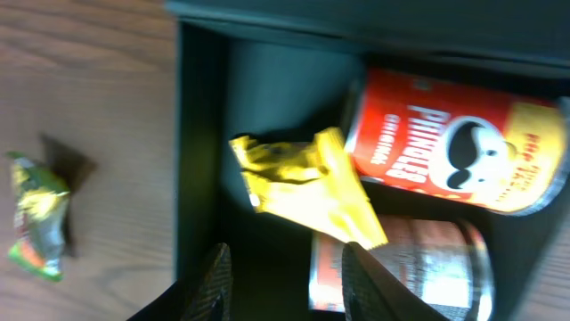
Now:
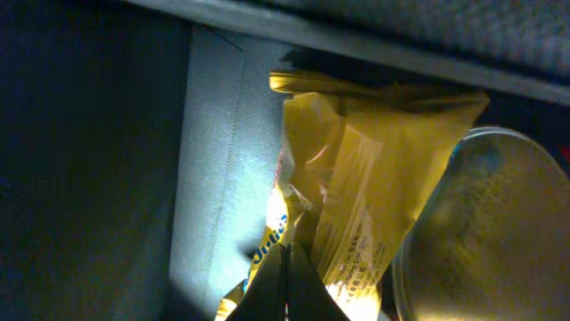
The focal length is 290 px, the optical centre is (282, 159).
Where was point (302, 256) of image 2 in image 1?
on the gripper
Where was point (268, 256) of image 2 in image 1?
on the gripper
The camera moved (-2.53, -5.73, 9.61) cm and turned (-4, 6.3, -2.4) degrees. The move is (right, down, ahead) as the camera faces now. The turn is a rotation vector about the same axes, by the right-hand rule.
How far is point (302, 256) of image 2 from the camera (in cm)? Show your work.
In image 1: it moves with the camera, so can't triangulate
Depth by eye: about 8.5 cm
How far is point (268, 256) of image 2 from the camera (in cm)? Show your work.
In image 1: it moves with the camera, so can't triangulate
Depth by eye: about 8.4 cm
